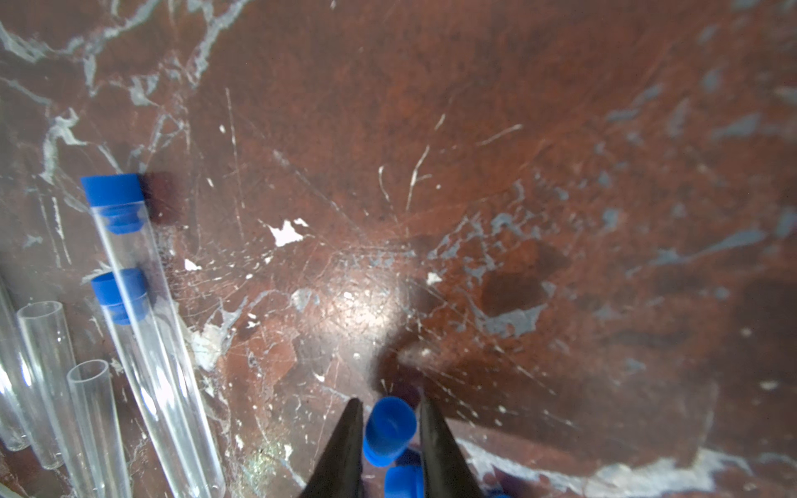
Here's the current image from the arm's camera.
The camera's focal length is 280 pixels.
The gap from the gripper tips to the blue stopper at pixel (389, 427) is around 0.6 centimetres.
